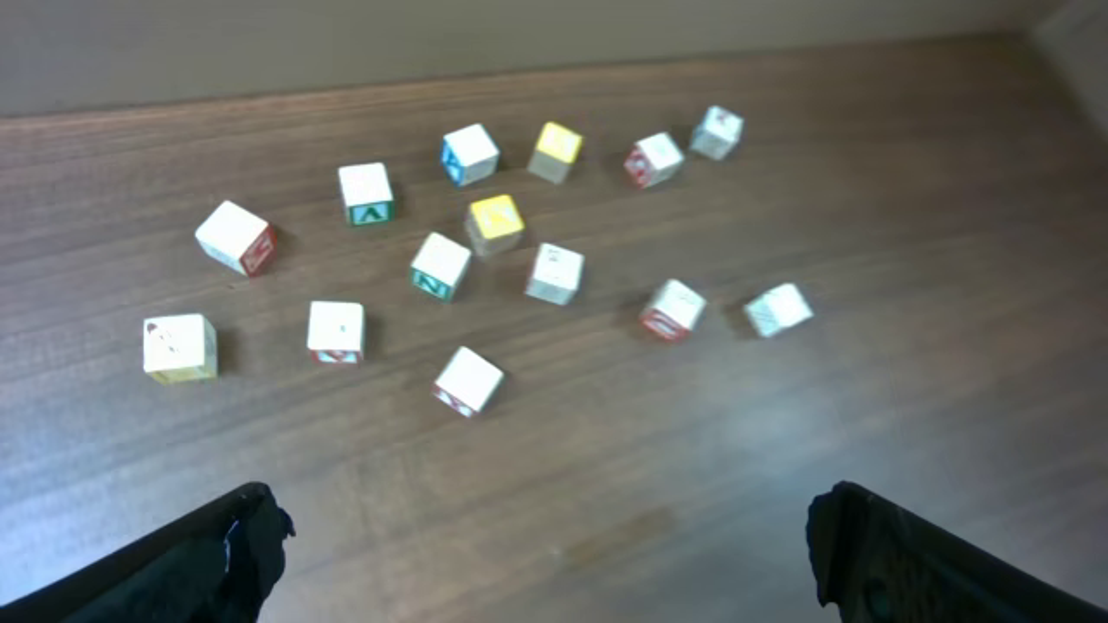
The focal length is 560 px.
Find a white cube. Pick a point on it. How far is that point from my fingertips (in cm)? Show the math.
Where the fingertips would meet: pixel (549, 512), depth ≈ 9.5 cm
White cube: pixel (232, 234), depth ≈ 34.1 cm
Ahead = object depth - fingertip depth = 34.1 - 9.5 = 24.6 cm
Right of the fingertips ≈ -19.6 cm
Down from the fingertips ≈ -8.2 cm
Distance = √(ahead² + right² + down²) = √(24.6² + (-19.6)² + (-8.2)²) = 32.5 cm
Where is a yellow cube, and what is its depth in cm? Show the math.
Position in the image: (560, 141)
Edge pixels: (544, 176), (566, 129)
Size in pixels = √((566 - 544)² + (176 - 129)²) = 52 px
Actual size ≈ 3.9 cm
Distance = focal length × actual size / size in pixels = 560 × 3.9 / 52 = 42.0 cm
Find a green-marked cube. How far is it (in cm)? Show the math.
Position in the image: (364, 179)
Edge pixels: (361, 165), (372, 223)
Size in pixels = √((372 - 361)² + (223 - 165)²) = 59 px
Actual size ≈ 3.9 cm
Distance = focal length × actual size / size in pixels = 560 × 3.9 / 59 = 37.0 cm
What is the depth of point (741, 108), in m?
0.54
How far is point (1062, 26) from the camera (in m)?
0.73
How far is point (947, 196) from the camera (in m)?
0.58
